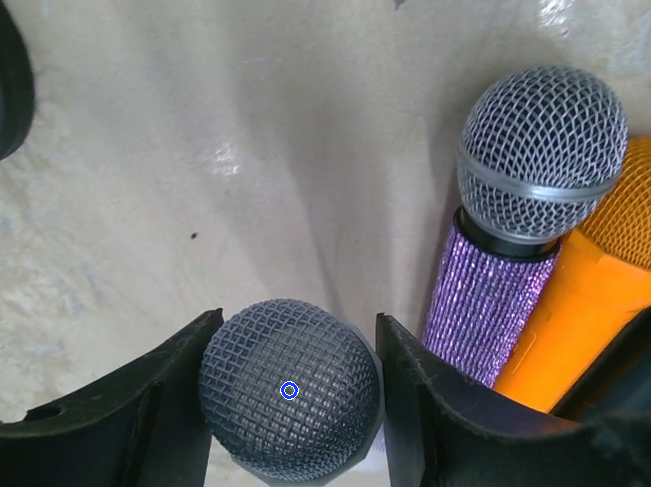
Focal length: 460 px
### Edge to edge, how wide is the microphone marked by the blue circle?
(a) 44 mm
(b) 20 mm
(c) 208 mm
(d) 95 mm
a

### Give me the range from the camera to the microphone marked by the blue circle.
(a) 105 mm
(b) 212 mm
a

